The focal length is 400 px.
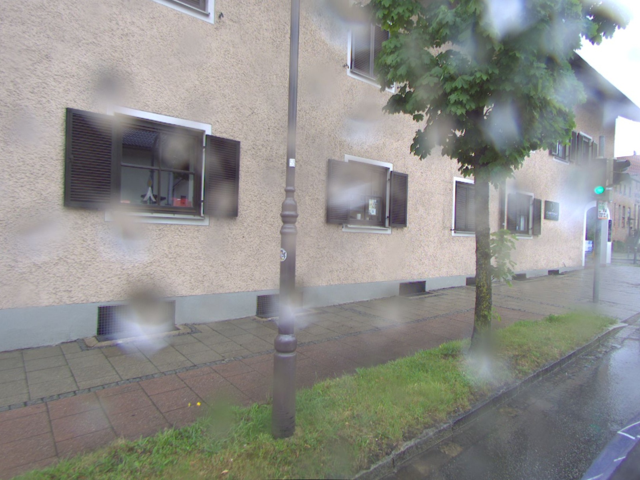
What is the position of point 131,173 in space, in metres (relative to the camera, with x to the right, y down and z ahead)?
(-5.19, -1.77, 10.80)

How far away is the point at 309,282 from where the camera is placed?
281 inches

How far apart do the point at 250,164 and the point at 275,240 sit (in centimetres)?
128

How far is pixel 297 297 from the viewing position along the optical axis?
720 cm

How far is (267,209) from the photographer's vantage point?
21.3ft

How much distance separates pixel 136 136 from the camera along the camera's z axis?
7.98m

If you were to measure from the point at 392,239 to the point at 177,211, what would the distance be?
4.65 m

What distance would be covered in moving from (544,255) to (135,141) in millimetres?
12860

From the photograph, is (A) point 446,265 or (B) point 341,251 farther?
(A) point 446,265

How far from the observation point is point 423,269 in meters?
9.25

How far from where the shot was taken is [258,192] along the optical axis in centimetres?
640

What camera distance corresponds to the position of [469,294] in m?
8.96

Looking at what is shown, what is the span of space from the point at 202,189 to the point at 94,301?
2020mm

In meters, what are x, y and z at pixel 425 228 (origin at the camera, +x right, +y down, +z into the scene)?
(2.46, -0.26, 9.26)

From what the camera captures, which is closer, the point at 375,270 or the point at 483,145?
the point at 483,145

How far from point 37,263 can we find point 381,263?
19.4 feet

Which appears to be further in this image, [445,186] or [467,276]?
[467,276]

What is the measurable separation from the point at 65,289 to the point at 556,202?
1469cm

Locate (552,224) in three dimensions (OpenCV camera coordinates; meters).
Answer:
(8.02, -0.53, 13.88)

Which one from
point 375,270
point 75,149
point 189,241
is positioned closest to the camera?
point 75,149

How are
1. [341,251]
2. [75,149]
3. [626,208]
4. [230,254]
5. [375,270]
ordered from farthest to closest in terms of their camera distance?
[626,208] → [375,270] → [341,251] → [230,254] → [75,149]

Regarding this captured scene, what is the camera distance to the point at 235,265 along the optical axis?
6161 millimetres

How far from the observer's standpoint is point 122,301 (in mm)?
5132
